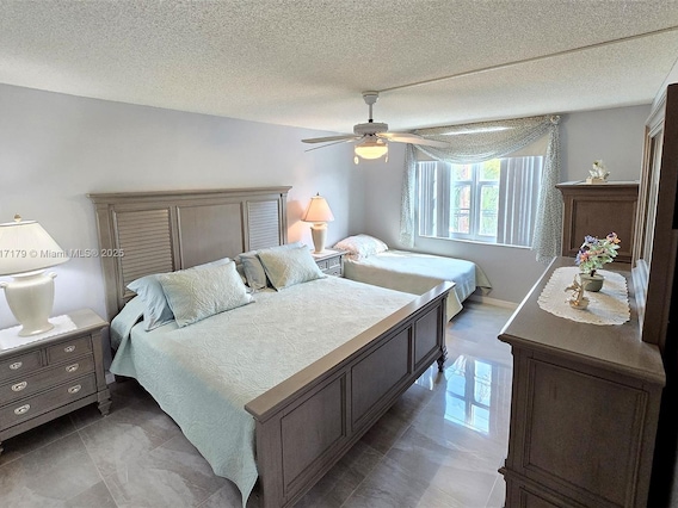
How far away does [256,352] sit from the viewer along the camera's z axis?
222cm

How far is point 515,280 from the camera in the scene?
451 centimetres

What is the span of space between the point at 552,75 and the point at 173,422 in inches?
137

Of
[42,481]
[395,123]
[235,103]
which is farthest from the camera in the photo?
[395,123]

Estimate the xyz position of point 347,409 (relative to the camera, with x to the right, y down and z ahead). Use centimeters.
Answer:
(5, 90, 210)

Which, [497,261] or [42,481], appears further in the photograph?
[497,261]

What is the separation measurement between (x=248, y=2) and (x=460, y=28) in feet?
2.89

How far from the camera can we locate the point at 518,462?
1462 mm

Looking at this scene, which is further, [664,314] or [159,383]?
[159,383]

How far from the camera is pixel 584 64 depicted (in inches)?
83.5

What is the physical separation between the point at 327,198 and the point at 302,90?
250 cm

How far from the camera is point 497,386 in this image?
289 centimetres

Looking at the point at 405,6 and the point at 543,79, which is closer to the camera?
the point at 405,6

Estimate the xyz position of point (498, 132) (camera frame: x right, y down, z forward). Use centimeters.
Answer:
(191, -145, 426)

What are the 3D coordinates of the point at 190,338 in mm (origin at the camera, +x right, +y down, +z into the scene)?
(-979, 557, 2445)

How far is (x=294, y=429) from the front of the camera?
5.77 ft

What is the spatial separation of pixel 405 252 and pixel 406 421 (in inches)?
122

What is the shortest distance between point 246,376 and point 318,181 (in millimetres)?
3304

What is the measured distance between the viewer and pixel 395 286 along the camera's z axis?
169 inches

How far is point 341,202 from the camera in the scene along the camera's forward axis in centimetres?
530

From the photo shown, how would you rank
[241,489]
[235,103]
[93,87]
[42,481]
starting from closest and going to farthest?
[241,489], [42,481], [93,87], [235,103]

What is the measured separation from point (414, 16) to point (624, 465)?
1838mm

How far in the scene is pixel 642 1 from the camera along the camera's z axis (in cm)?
133
